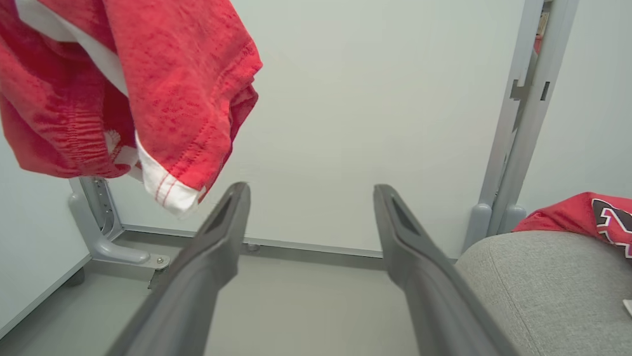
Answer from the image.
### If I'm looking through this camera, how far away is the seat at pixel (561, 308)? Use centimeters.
30.0 centimeters or so.

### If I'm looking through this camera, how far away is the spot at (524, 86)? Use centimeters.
59.2 centimeters or so.

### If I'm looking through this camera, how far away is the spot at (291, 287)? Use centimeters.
79.2 centimeters or so.

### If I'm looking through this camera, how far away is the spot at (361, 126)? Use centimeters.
67.2 centimeters or so.

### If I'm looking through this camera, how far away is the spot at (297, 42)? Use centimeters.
61.9 centimeters or so.

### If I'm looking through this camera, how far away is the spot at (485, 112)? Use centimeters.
62.1 centimeters or so.

